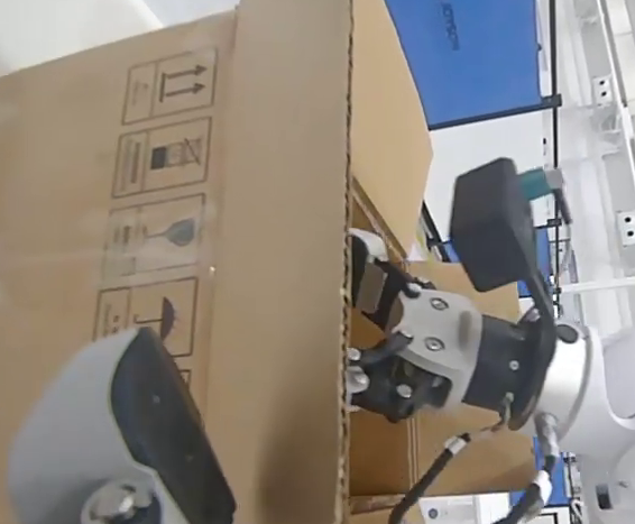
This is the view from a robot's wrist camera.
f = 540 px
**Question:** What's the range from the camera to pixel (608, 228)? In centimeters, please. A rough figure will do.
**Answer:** approx. 607 cm

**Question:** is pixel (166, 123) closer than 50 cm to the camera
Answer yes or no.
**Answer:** yes

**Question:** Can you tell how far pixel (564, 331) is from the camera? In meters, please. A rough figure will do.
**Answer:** approx. 0.29 m

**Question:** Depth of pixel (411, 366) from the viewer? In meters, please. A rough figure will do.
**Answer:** approx. 0.30 m

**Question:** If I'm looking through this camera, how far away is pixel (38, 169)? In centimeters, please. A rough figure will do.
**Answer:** approx. 29 cm

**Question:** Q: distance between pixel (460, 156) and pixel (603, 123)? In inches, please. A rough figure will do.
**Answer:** approx. 152 in

